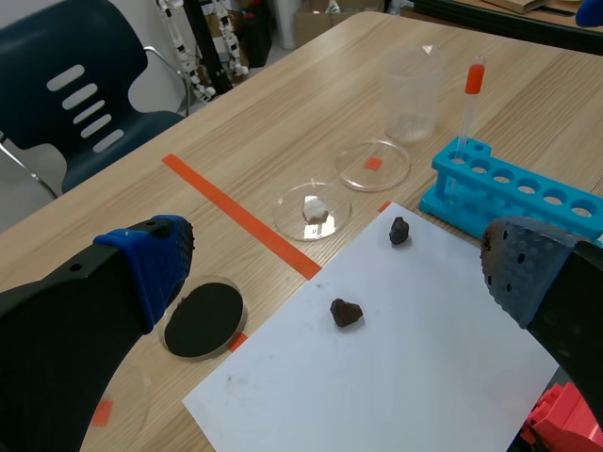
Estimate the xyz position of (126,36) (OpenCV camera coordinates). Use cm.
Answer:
(-51.6, -57.1, 106.3)

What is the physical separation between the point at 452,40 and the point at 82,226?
2.170 feet

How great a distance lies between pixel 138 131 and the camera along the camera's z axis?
117.9 cm

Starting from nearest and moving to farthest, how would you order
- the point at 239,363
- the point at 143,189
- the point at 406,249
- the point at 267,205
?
the point at 239,363 < the point at 406,249 < the point at 267,205 < the point at 143,189

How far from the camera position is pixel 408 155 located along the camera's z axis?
1.546 ft

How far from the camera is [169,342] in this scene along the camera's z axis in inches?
14.03

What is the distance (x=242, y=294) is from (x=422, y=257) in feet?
0.61

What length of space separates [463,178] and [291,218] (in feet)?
0.62

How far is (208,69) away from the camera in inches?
71.88

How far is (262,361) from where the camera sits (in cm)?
33.2

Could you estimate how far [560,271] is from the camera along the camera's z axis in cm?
7.8

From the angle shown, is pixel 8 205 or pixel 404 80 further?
pixel 8 205

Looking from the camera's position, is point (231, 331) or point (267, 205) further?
point (267, 205)

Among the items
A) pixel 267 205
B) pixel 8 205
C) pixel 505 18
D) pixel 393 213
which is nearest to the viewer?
pixel 393 213

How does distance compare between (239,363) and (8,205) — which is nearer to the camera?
(239,363)

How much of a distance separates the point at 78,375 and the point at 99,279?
1.9 cm

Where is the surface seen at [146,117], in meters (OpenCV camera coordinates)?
(-0.526, -0.385, 1.225)

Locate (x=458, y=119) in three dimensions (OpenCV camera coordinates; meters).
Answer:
(0.210, -0.156, 0.504)

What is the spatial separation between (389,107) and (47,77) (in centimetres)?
94.1

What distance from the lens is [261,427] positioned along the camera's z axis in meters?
0.30

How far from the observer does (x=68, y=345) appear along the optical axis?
6.7 cm

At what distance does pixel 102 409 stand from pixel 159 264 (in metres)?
0.31

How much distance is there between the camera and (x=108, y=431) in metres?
0.31
